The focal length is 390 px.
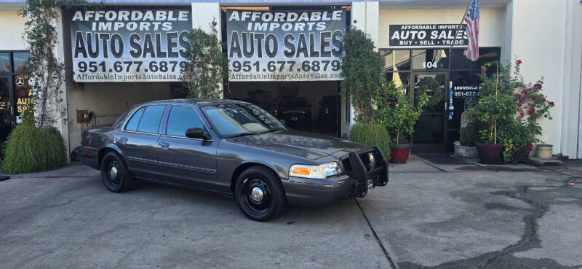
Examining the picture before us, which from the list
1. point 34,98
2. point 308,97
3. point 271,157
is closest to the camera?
point 271,157

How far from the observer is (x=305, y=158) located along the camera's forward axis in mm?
4660

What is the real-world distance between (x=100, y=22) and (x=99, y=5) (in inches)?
17.0

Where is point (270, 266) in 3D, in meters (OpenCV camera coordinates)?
(-0.19, 1.25, 3.73)

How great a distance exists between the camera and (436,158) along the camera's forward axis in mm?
9734

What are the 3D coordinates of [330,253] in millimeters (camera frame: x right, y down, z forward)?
(404, 1209, 4000)

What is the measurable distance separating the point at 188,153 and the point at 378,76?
5.22 meters

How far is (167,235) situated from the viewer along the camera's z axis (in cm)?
459

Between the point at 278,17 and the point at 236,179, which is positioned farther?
the point at 278,17

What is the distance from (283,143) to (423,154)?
20.9 feet

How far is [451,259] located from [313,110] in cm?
1309

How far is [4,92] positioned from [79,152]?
4.89m

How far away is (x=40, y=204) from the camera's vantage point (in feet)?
19.8

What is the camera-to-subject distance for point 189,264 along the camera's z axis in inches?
149

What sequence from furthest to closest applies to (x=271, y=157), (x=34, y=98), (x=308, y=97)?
(x=308, y=97)
(x=34, y=98)
(x=271, y=157)

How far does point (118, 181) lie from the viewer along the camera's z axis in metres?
6.52

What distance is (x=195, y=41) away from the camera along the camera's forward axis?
353 inches

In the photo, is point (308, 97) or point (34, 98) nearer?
point (34, 98)

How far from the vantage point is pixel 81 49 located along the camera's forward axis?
9.30 m

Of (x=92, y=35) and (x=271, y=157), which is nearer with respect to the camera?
(x=271, y=157)

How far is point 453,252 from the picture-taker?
3990 millimetres

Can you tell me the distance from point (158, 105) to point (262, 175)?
2.46 metres

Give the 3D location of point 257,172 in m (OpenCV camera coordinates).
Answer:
(-0.41, 0.47, 4.89)
